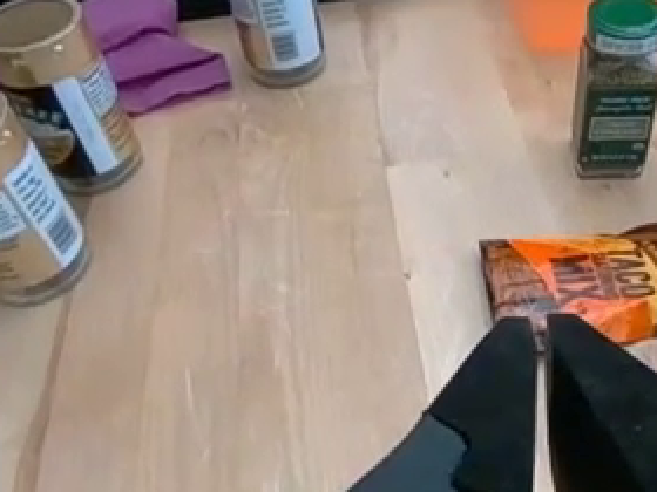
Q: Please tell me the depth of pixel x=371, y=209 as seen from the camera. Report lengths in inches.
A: 18 inches
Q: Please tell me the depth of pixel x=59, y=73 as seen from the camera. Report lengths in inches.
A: 18 inches
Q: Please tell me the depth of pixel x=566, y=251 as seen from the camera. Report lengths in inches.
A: 16 inches
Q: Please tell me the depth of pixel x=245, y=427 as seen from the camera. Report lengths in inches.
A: 15 inches
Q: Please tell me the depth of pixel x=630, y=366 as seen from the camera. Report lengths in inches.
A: 3 inches
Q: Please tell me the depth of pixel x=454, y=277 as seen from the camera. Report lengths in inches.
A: 17 inches
